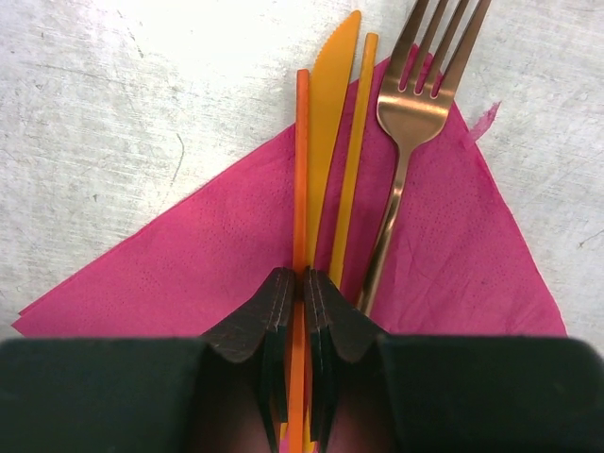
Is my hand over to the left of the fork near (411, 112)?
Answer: yep
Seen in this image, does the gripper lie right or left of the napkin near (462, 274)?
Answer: left
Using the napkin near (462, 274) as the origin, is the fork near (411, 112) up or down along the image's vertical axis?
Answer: up
